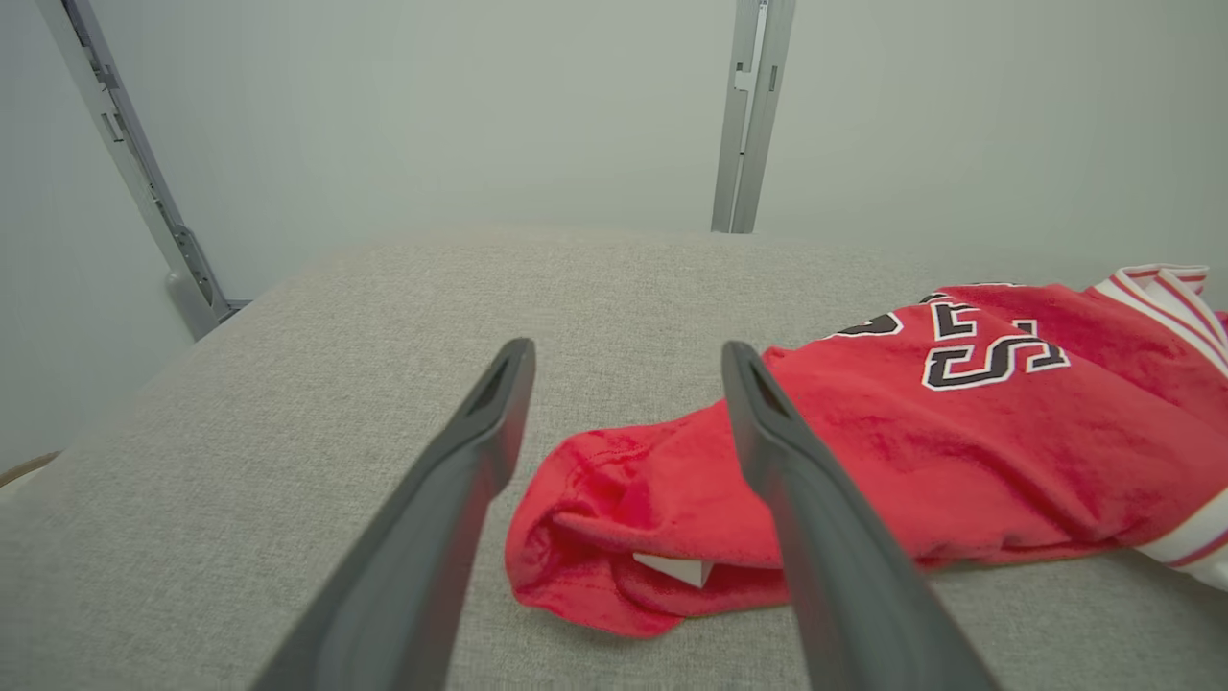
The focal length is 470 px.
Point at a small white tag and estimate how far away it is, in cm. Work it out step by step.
Location: (674, 568)
Edges: (634, 554), (707, 576)
Apparent span = √((707 - 634)² + (576 - 554)²) = 76 px
Real span ≈ 2.8 cm
Depth = focal length · real span / apparent span = 470 · 2.8 / 76 = 17.3 cm
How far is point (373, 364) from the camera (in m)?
0.30
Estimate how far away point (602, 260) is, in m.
0.42
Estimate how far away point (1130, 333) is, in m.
0.23
